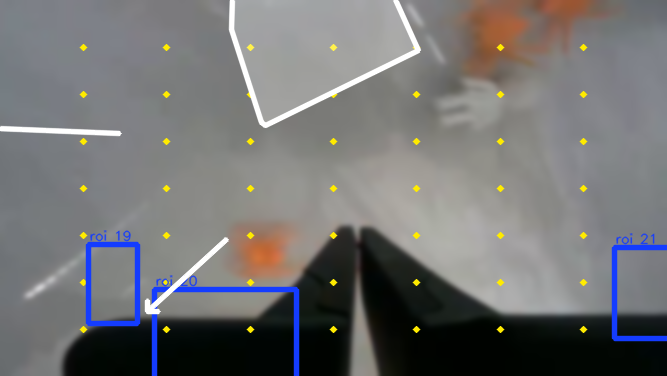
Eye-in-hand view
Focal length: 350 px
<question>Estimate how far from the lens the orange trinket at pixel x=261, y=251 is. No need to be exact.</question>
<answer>Approximately 16cm.</answer>
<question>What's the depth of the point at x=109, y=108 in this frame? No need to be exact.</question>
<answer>Approximately 13cm.</answer>
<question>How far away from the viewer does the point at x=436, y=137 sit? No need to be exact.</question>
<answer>Approximately 14cm.</answer>
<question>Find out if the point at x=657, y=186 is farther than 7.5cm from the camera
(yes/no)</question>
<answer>Yes.</answer>
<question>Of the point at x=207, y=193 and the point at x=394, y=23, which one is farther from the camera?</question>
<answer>The point at x=207, y=193.</answer>
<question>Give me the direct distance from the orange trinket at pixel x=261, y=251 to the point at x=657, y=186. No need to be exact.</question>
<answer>Approximately 17cm.</answer>
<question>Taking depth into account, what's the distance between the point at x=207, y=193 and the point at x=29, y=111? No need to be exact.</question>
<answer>Approximately 7cm.</answer>
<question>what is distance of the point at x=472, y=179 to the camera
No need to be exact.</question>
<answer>Approximately 14cm.</answer>
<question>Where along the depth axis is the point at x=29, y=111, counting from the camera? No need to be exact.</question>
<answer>Approximately 13cm.</answer>
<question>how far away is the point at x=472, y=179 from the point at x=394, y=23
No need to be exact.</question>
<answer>Approximately 7cm.</answer>
